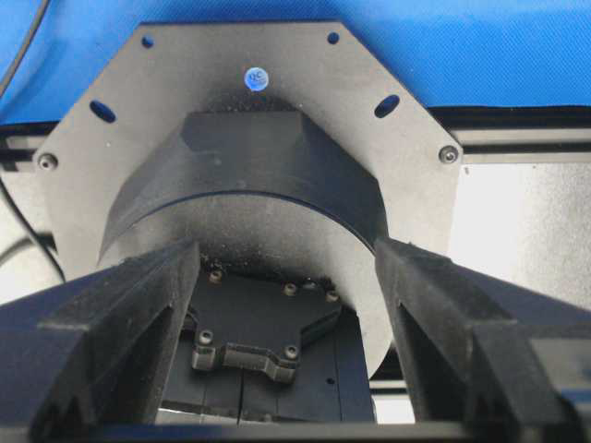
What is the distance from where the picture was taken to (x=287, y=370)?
185 mm

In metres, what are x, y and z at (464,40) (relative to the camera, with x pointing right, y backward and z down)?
(0.075, -0.262, -0.083)

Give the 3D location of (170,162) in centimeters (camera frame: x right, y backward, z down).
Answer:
(-4.7, -23.2, -2.6)

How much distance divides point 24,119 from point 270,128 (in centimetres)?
11.5

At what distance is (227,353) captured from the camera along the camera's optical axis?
0.609 ft

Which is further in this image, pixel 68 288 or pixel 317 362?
pixel 317 362

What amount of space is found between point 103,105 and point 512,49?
0.180 m

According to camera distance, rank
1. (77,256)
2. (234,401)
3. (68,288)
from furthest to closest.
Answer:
(77,256) → (234,401) → (68,288)

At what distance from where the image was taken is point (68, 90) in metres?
0.268

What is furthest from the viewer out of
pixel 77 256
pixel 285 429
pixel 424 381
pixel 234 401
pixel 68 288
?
pixel 77 256

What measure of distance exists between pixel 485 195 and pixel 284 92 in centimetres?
11.8

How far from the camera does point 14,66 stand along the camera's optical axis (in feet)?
0.832

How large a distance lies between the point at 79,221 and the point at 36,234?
0.041m

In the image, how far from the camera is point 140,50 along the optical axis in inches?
9.56

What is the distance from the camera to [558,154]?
289 millimetres

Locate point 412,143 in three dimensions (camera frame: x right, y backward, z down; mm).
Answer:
(54, -269, -39)

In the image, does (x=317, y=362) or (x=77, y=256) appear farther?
(x=77, y=256)

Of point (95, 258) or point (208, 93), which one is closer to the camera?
point (208, 93)

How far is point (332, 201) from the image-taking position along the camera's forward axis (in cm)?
21.6

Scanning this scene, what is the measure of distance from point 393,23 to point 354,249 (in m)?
0.108

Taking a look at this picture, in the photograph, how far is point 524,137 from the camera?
0.935 feet

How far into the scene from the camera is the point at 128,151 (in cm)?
26.5

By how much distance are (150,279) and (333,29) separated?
0.156 m
